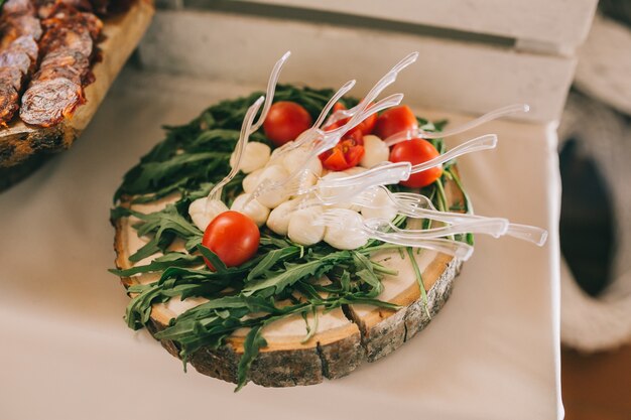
Q1. Work out how far the cherry tomato at (231, 239) is from the charred meat piece at (50, 102). Reply in plain English.
A1. It comes to 15.6 cm.

Q2. What's the as-the-crow-flies distance from the round wood slice platter at (332, 327) to the white mozzarella ball at (277, 192)? Reply in plain English.
A2. I get 10.7 cm.

Q3. What's the range from the camera to the charred meat piece at (50, 102)? Reply in plain English.
A3. Approximately 65.1 cm.

